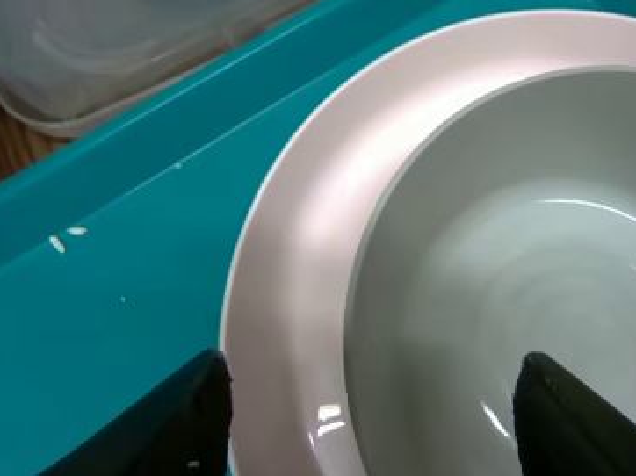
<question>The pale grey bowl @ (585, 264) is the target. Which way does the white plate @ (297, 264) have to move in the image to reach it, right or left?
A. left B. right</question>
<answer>B.</answer>
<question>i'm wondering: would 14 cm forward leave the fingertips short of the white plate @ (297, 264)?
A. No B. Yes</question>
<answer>A.</answer>
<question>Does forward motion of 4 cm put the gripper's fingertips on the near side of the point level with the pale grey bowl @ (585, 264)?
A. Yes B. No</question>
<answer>A.</answer>
